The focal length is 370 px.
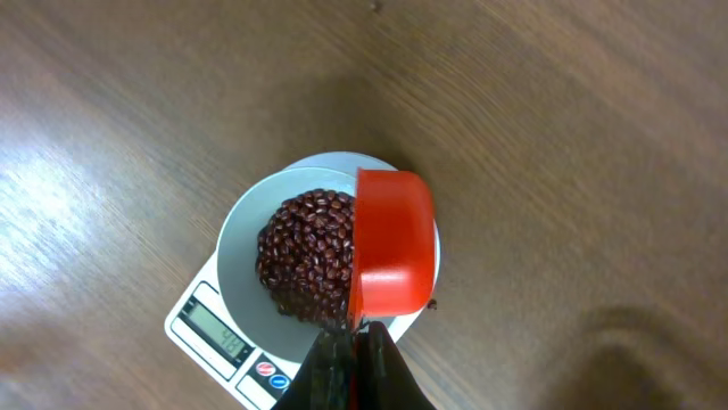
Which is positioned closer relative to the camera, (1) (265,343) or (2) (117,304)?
(1) (265,343)

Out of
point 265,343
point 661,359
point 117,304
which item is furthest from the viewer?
point 117,304

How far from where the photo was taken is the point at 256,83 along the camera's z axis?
317 millimetres

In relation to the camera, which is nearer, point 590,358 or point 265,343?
point 265,343

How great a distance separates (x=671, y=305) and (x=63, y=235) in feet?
1.68

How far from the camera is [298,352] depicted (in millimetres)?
228

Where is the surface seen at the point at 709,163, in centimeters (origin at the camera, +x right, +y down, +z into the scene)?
(26.8, -3.1, 28.2)

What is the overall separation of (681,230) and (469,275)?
0.543ft

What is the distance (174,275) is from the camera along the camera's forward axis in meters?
0.32

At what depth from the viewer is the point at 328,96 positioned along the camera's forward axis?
1.020 feet

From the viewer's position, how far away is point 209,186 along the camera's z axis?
0.32m

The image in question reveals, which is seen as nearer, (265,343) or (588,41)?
(265,343)

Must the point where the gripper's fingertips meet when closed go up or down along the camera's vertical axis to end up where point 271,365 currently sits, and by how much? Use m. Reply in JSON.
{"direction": "down", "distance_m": 0.091}

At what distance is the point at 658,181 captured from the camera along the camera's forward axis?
0.934 ft

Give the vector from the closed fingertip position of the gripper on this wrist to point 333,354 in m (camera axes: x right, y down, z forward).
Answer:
(-0.005, -0.005, -0.023)

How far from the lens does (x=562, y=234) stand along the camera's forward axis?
11.40 inches

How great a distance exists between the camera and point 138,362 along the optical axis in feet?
1.05

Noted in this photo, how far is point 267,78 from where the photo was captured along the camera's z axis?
316 mm

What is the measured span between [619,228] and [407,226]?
0.25 metres

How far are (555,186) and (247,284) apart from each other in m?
0.24

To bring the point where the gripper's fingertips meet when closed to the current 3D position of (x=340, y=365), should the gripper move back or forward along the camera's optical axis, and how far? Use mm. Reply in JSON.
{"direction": "back", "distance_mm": 26}

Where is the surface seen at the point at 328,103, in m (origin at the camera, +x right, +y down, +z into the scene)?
(-0.027, -0.085, 0.311)

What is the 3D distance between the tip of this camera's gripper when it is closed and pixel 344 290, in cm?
16.3

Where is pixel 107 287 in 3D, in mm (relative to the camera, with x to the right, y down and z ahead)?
(-225, 74, 325)

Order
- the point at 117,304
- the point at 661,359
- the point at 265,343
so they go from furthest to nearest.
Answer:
the point at 117,304
the point at 661,359
the point at 265,343

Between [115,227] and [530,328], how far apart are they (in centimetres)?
36.2

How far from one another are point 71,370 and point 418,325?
0.31m
